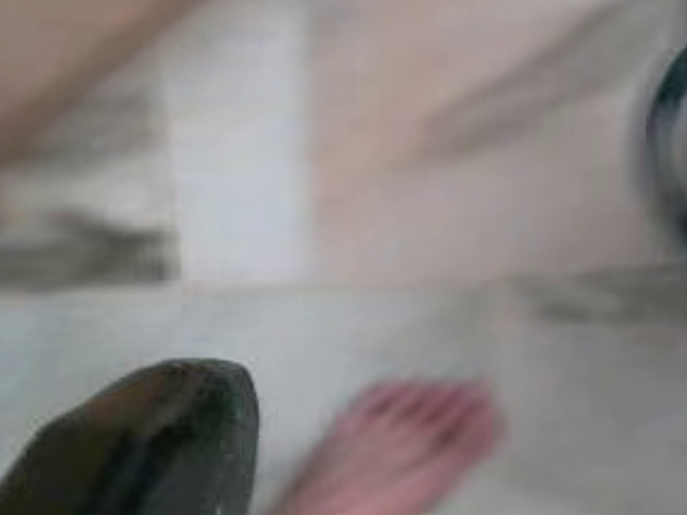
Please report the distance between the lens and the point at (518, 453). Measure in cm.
Approximately 64.9 centimeters.
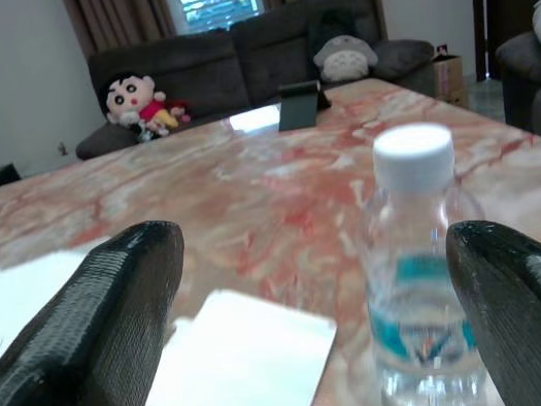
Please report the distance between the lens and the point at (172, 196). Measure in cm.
Approximately 55.5 centimeters.
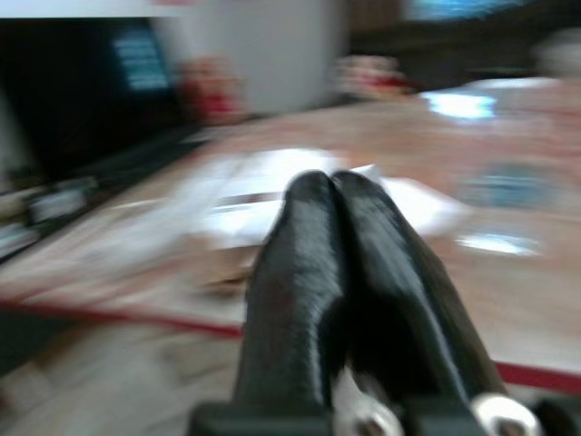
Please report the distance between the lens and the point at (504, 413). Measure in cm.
Approximately 5.7 centimeters.
